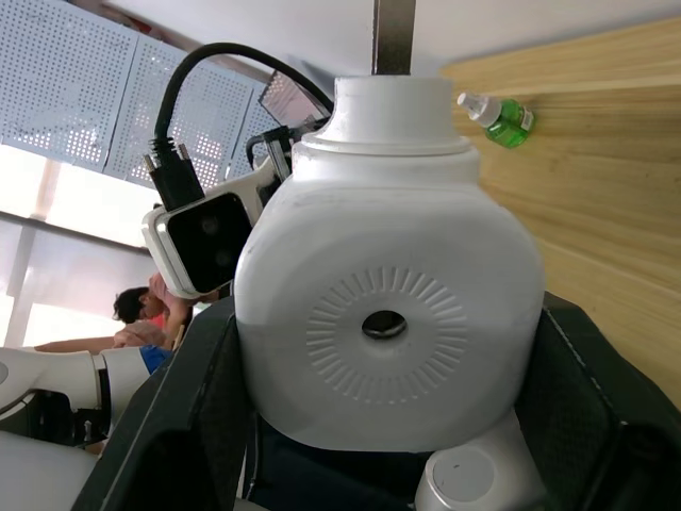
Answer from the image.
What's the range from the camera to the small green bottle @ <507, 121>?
41.2 cm

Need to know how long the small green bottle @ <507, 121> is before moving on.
8.2 cm

